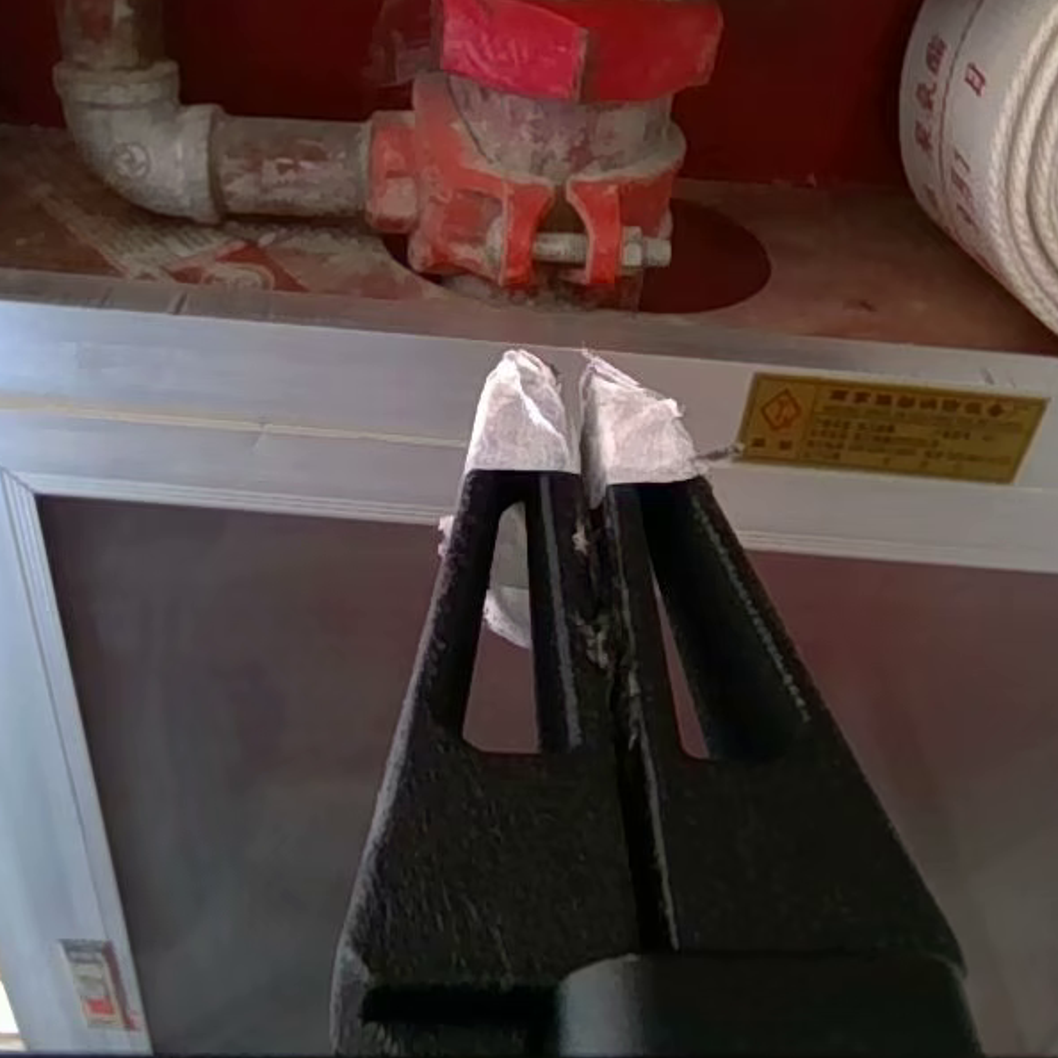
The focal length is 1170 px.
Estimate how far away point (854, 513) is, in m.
0.39
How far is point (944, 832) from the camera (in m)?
0.51
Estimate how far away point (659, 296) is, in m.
0.41
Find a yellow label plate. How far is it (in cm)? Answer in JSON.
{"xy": [893, 428], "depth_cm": 37.2}
